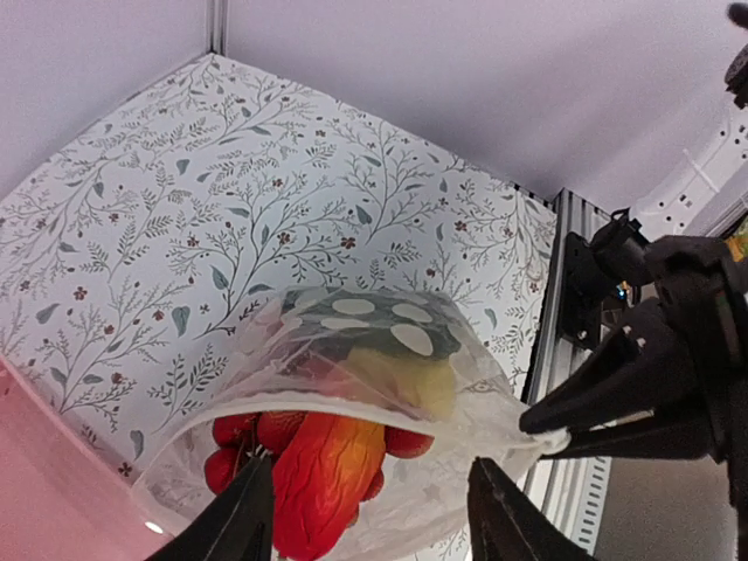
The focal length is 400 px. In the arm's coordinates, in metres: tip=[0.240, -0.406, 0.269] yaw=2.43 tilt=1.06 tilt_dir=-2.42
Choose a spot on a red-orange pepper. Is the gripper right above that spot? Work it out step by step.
Red-orange pepper: at (325, 470)
Spot straight below the gripper: (323, 493)
Error right in the picture: about 0.001 m
Error up in the picture: about 0.011 m
Picture right, in the arm's axes = (cos(yaw), sin(yaw)) = (cos(2.43), sin(2.43)) = (-0.757, 0.653)
Picture up, in the arm's axes = (-sin(yaw), cos(yaw)) = (-0.653, -0.757)
Move = error right * picture right + error up * picture up = 0.001 * (-0.757, 0.653) + 0.011 * (-0.653, -0.757) = (-0.008, -0.008) m
Target = tip + move = (0.240, -0.406) + (-0.008, -0.008) = (0.232, -0.414) m
Distance to move = sqrt((-0.008)^2 + (-0.008)^2) = 0.011 m
Lined up (within 0.02 m)? 0.011 < 0.02, so yes
